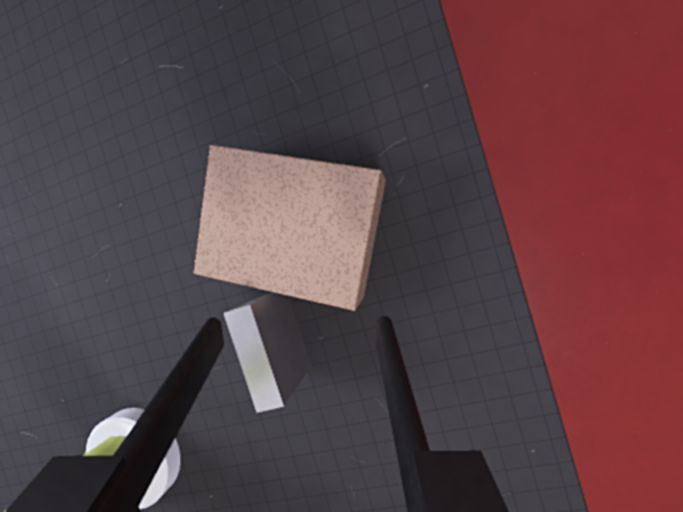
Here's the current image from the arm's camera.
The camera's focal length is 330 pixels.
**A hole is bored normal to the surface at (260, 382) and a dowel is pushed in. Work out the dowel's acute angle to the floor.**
~90 deg.

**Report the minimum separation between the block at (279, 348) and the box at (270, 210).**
~0.006 m.

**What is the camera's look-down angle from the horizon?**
~78 deg.

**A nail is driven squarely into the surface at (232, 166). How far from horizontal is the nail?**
~90 deg.

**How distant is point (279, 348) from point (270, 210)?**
~0.100 m.

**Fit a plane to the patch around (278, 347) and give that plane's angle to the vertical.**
~0 deg.

